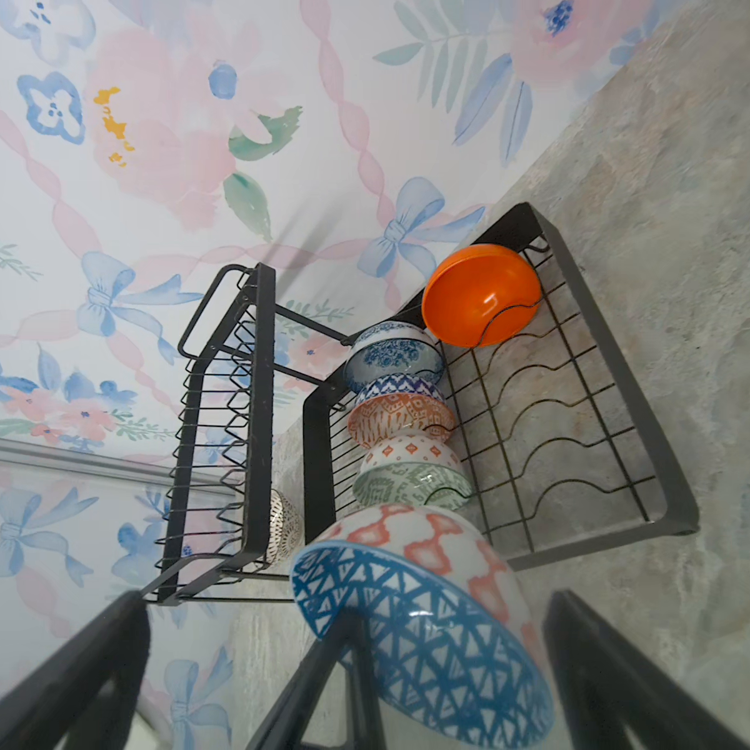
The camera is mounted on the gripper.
Out of the dish rack @ (560, 444) and the blue-and-white bowl @ (394, 347), the one positioned closer to the gripper's fingertips is the dish rack.
Toward the plain orange bowl @ (481, 298), the dish rack @ (560, 444) must move in the image in this vertical direction: up.
To line up with the plain orange bowl @ (481, 298), the gripper should sidestep right.
